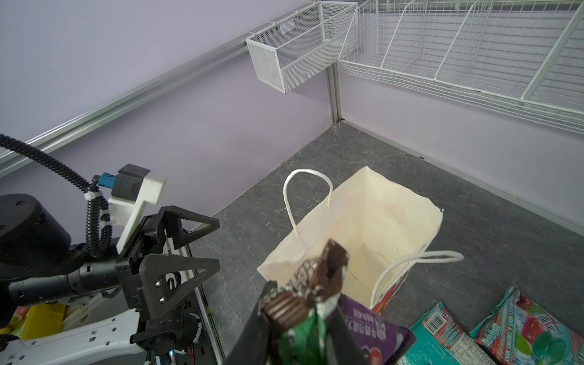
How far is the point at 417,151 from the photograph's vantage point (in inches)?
25.83

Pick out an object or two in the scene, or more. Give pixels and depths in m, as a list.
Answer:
- brown packet (318, 277): 0.074 m

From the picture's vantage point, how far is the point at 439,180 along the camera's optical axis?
0.574m

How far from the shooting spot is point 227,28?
520 mm

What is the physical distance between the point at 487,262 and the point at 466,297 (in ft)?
0.293

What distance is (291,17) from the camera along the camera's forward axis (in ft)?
1.891

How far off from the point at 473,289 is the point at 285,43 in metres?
0.684

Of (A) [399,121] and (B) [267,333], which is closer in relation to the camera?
(B) [267,333]

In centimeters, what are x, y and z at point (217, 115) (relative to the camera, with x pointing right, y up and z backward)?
(-23.1, 16.6, -60.4)

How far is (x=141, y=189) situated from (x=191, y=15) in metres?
0.436

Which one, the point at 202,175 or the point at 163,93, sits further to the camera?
the point at 202,175

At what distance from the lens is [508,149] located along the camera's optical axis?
46.9 centimetres

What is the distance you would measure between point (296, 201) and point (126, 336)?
0.458 metres

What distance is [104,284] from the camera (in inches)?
9.38

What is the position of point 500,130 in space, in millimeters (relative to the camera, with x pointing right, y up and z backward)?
(466, 95, -462)

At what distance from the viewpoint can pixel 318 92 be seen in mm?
794

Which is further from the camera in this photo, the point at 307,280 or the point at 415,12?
the point at 415,12

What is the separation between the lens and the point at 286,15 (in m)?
0.578
